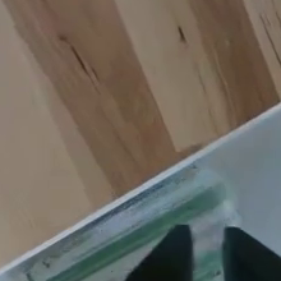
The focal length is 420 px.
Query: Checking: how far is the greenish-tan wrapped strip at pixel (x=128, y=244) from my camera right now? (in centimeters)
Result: 17.4 cm
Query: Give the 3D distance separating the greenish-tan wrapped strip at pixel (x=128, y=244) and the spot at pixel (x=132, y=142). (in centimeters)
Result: 4.3 cm
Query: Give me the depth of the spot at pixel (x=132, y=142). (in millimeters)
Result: 169 mm
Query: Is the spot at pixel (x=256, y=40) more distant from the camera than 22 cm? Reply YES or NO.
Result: NO
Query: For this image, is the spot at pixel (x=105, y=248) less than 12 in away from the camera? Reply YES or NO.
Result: YES
